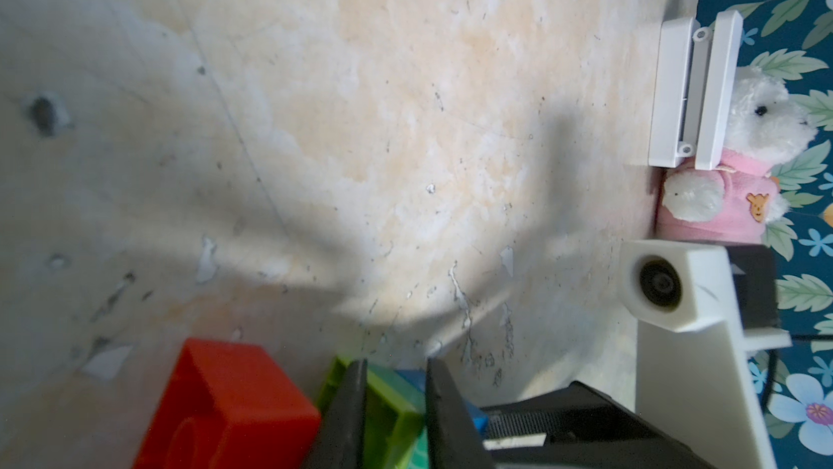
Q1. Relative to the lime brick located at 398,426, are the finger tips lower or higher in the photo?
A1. higher

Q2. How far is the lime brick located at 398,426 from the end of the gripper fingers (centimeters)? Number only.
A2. 1.3

